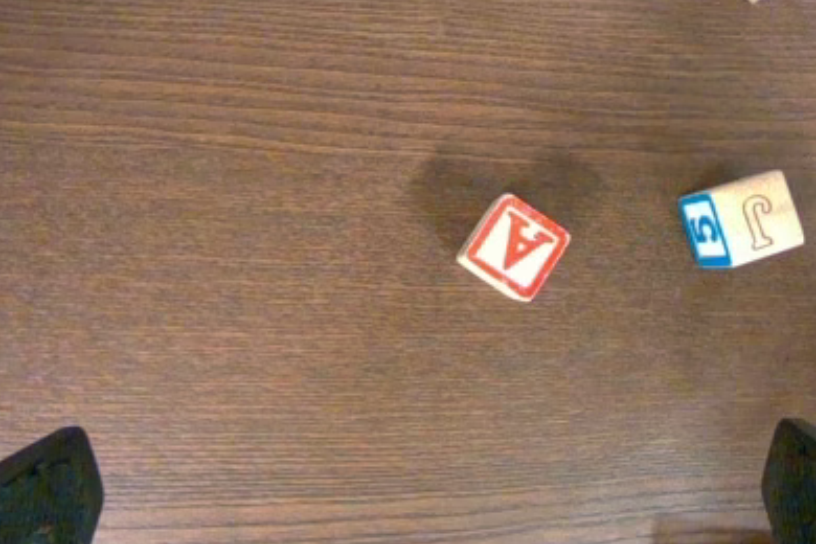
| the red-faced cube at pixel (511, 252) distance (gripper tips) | 15.9 cm. |
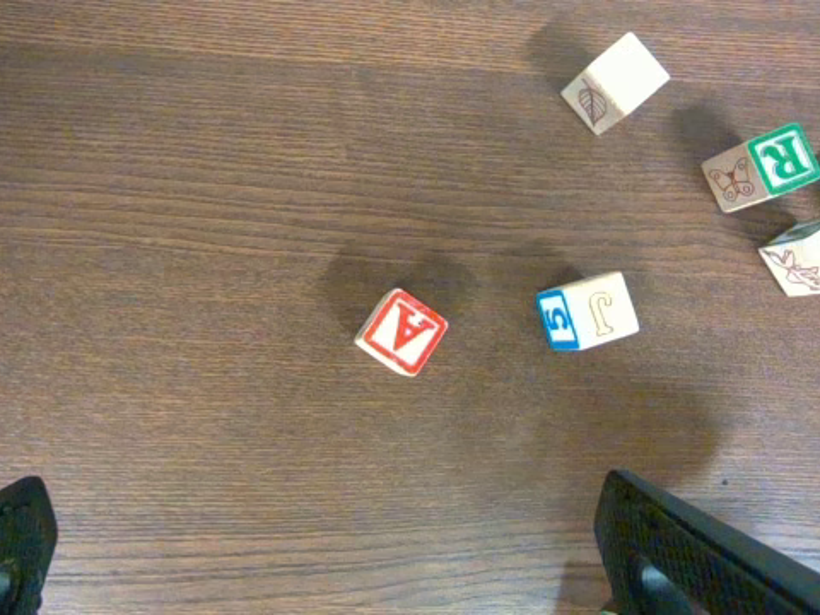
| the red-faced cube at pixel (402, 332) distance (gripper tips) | 16.0 cm. |
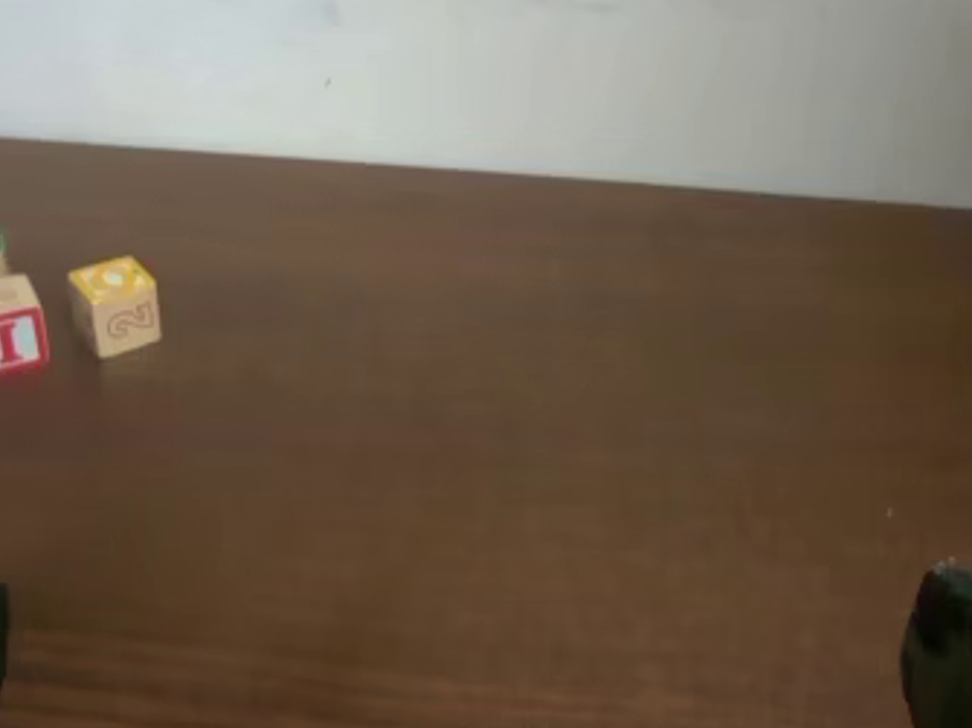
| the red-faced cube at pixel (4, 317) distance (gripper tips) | 35.1 cm. |
